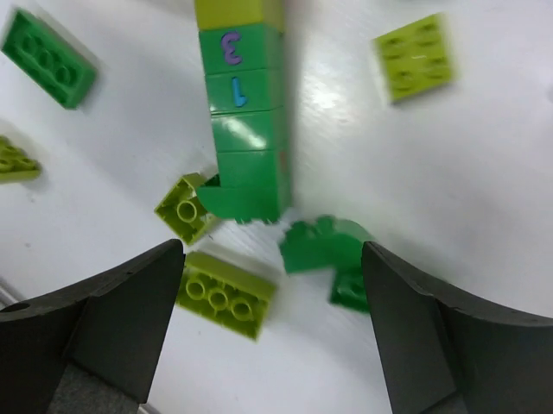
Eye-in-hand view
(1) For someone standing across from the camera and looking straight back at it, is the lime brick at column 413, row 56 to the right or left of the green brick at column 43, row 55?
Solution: Left
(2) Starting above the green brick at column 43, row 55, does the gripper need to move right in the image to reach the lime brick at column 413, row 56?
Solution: Yes
